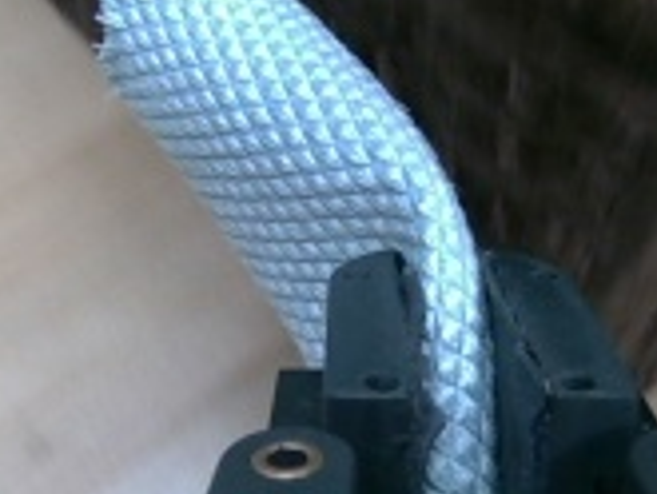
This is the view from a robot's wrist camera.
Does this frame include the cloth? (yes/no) yes
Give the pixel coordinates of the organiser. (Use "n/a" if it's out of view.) n/a
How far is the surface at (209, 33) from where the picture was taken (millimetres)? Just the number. 123
